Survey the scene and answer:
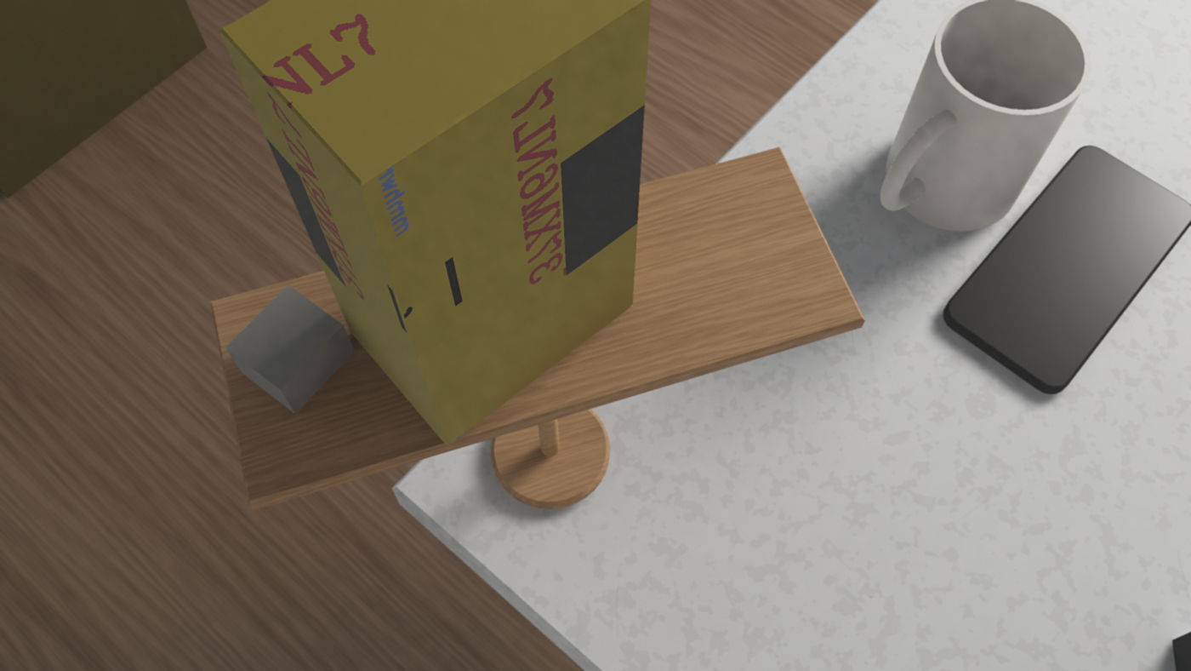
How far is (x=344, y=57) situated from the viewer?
28.3cm

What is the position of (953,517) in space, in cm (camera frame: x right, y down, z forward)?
(18.4, 9.4, 57.4)

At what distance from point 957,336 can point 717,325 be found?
235 millimetres

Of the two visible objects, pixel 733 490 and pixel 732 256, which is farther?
pixel 733 490

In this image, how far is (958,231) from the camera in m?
0.651

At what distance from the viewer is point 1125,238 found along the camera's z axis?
0.640 meters

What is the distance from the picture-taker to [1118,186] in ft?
2.151

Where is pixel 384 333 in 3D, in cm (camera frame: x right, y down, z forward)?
(-7.1, -0.1, 37.5)

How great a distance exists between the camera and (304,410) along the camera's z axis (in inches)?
16.79

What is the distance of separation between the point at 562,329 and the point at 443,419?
5.5 centimetres

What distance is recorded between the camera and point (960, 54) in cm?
62.5

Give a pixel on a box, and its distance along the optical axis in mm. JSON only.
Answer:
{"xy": [458, 176], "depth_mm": 292}

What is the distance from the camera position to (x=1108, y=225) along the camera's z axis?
0.644 m

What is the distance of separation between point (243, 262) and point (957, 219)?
1218 mm

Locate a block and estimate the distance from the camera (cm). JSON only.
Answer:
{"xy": [291, 348], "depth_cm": 41.3}

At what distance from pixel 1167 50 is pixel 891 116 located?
190 mm

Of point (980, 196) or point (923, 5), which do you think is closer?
point (980, 196)

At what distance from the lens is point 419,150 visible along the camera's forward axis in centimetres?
27.2
